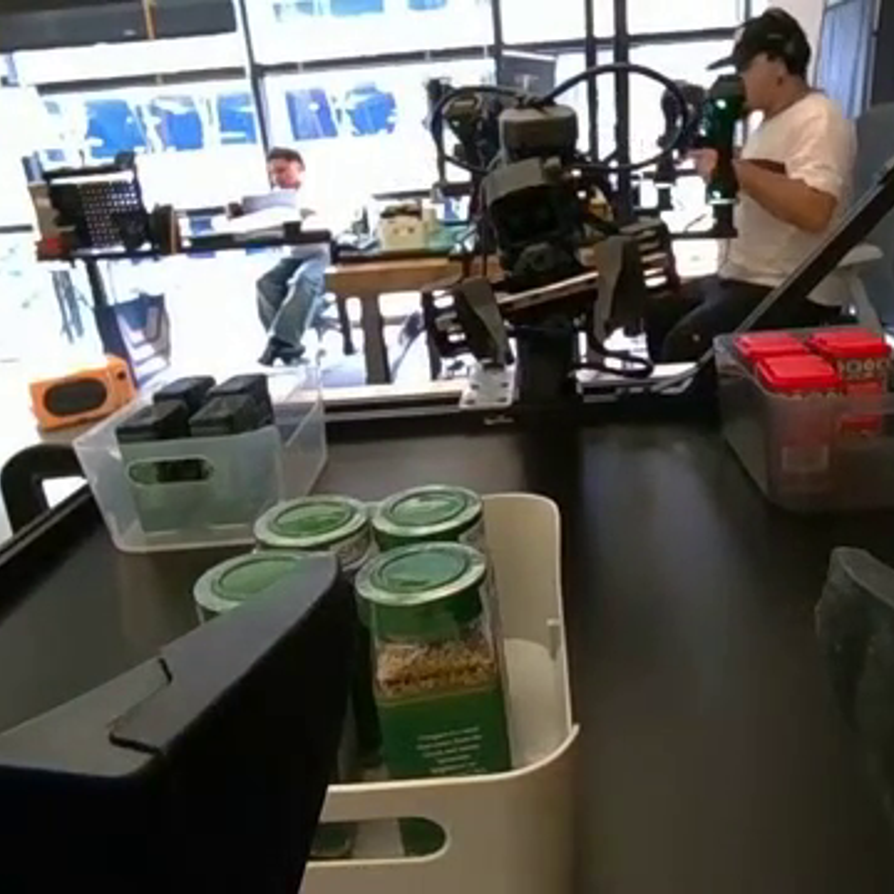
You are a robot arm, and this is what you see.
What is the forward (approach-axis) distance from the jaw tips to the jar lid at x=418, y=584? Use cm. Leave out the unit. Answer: 13.4
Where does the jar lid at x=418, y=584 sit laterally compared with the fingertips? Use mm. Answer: left 41
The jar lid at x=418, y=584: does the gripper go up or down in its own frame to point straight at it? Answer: down
